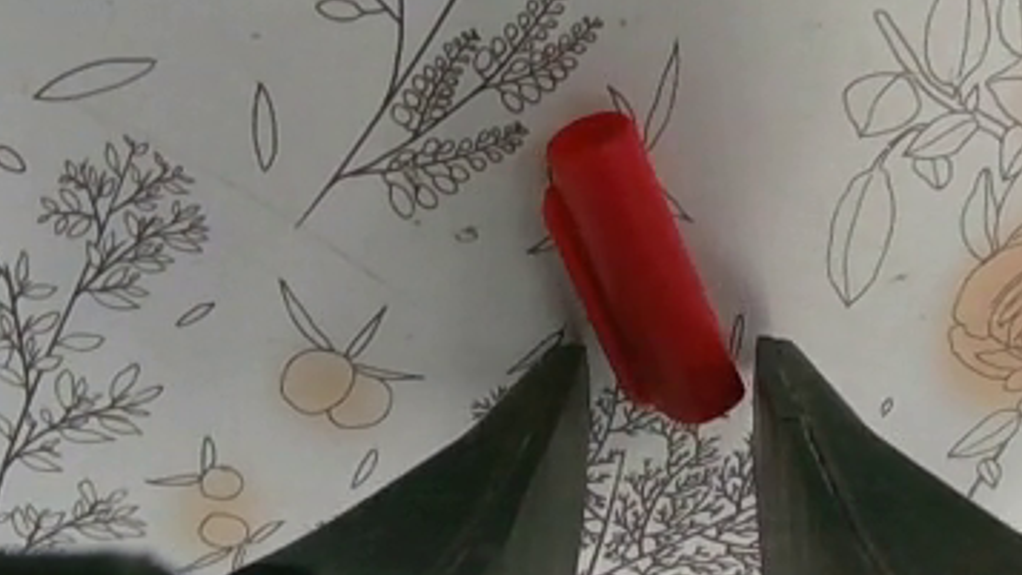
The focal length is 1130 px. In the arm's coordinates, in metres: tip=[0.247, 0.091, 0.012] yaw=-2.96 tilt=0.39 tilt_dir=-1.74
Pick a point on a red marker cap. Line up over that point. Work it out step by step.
Red marker cap: at (636, 264)
Spot straight below the gripper: (669, 357)
Offset right in the picture ≈ -0.005 m
Offset up in the picture ≈ 0.017 m
Picture right, in the arm's axes = (cos(yaw), sin(yaw)) = (cos(-2.96), sin(-2.96)) = (-0.984, -0.181)
Picture up, in the arm's axes = (-sin(yaw), cos(yaw)) = (0.181, -0.984)
Move = offset right × picture right + offset up × picture up = -0.005 × (-0.984, -0.181) + 0.017 × (0.181, -0.984) = (0.008, -0.016) m
New position = tip + move = (0.247, 0.091) + (0.008, -0.016) = (0.255, 0.075) m
Distance to move = √(0.008² + (-0.016)²) = 0.018 m
Lined up to begin with (within 0.02 m)? 0.018 < 0.02, so yes
